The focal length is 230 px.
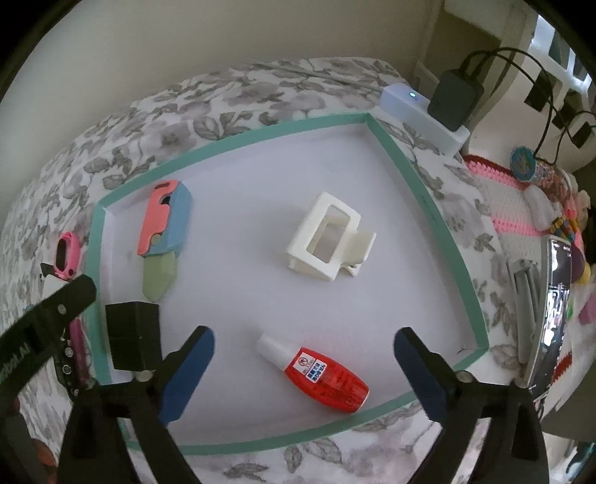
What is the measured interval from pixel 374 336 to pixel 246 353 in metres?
0.09

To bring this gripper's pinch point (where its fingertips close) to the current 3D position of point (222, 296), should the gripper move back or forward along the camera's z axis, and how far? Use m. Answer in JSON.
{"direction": "forward", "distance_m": 0.028}

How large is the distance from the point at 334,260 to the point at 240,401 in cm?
11.6

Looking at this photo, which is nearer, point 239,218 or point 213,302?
point 213,302

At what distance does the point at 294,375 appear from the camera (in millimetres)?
123

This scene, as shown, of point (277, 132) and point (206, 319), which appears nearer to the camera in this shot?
point (206, 319)

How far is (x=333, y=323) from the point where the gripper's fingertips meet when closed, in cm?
3.0

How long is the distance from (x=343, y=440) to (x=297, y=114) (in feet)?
1.00

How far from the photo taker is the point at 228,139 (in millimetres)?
172

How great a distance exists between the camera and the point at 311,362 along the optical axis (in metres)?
0.13

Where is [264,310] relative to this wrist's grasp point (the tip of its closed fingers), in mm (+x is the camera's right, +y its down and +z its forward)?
(-27, -3, 25)

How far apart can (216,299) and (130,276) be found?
94 mm

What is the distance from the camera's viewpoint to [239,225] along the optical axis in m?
0.17

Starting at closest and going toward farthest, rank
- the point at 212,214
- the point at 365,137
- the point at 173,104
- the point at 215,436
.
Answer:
the point at 215,436 → the point at 212,214 → the point at 365,137 → the point at 173,104

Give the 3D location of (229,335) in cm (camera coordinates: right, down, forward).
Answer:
(-5.1, 5.1, 14.9)

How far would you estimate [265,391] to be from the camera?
137mm

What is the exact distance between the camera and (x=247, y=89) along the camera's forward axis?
24.6 centimetres

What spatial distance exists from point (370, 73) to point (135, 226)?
1.284ft

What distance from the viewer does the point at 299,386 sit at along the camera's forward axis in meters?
0.12

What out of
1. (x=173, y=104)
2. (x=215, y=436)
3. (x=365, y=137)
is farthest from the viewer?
(x=173, y=104)

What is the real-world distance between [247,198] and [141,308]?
120 mm

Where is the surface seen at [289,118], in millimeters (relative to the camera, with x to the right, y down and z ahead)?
(-14, -155, 212)

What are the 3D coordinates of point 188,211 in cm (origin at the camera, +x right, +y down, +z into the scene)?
(-9.5, -4.3, 17.2)

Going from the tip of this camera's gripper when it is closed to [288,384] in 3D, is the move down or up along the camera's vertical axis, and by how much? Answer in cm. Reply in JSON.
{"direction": "down", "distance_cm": 4.5}

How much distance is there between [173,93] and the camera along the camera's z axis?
0.860ft

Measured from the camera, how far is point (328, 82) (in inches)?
9.79

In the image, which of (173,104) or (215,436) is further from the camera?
(173,104)
